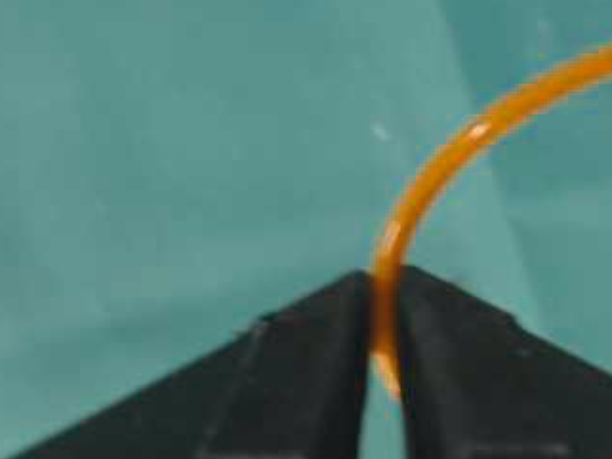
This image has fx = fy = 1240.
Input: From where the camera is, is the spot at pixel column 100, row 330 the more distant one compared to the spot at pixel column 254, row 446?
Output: Yep.
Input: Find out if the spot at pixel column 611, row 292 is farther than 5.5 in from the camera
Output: Yep.
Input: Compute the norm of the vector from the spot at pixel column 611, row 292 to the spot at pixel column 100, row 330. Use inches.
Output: 5.3
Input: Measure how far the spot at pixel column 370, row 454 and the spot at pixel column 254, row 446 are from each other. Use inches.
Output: 9.3
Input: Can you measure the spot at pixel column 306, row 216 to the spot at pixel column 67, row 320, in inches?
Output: 2.9
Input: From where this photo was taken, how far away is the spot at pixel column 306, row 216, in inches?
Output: 12.3
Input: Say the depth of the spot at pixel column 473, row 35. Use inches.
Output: 11.5
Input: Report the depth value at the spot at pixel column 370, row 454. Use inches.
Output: 12.5
